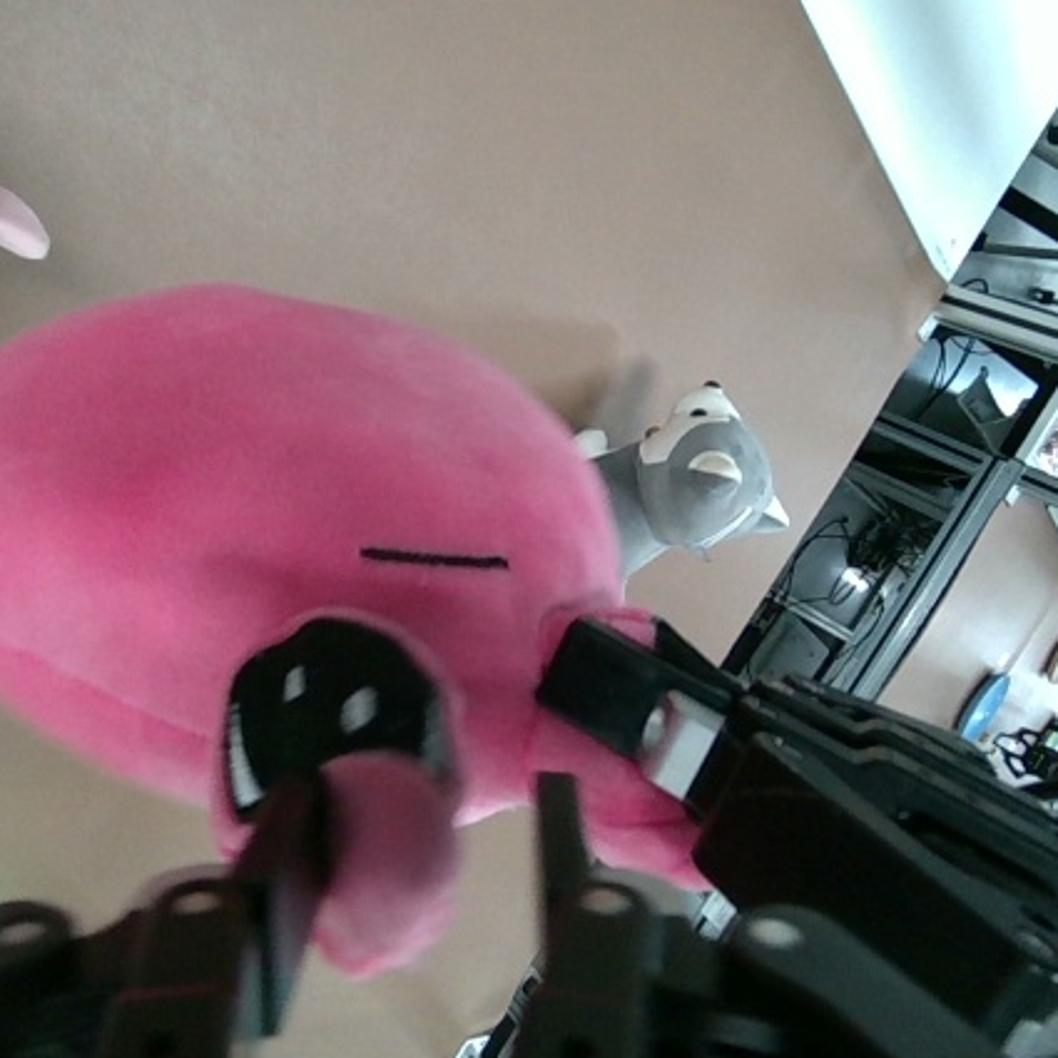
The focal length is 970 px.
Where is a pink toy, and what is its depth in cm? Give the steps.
Position in the image: (190, 489)
Edge pixels: (5, 703), (614, 534)
Size in pixels = √((614 − 5)² + (703 − 534)²) = 632 px
Physical size ≈ 15.4 cm
Distance from the camera = focal length × physical size ÷ size in pixels = 970 × 15.4 ÷ 632 = 23.6 cm
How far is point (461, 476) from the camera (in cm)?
23.4
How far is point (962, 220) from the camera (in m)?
1.093
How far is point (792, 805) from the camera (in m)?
0.200
